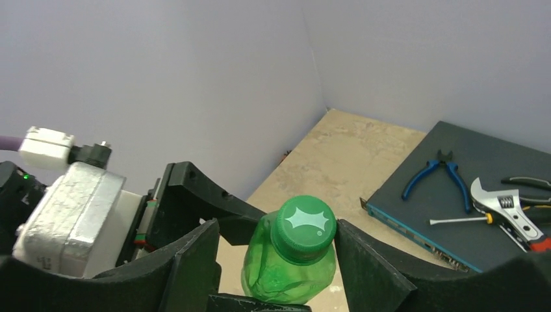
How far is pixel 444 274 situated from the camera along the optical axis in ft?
0.222

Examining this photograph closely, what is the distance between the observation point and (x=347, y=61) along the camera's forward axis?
741mm

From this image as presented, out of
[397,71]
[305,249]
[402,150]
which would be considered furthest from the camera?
[402,150]

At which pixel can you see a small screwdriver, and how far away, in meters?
(458,221), 0.497 meters

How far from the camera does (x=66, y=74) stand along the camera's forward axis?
44.0 cm

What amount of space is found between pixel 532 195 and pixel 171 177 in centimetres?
59.4

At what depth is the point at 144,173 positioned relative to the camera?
1.901 ft

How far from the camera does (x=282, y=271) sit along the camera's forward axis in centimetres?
16.4

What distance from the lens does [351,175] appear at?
707 mm

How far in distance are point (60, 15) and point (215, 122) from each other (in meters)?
0.325

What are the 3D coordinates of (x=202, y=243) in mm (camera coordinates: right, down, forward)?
(-31, 34, 114)

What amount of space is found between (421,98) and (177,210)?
2.117 feet

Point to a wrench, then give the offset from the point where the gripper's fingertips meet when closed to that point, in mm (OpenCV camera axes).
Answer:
(504, 205), offset (378, 41, 322)

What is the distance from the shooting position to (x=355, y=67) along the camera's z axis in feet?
2.423

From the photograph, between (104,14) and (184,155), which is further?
(184,155)

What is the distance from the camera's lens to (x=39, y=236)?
115mm

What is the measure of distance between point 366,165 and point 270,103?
297 millimetres

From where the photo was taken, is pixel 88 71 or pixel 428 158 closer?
pixel 88 71

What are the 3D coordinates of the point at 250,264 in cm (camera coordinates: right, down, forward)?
(-2.0, 7.1, 19.0)
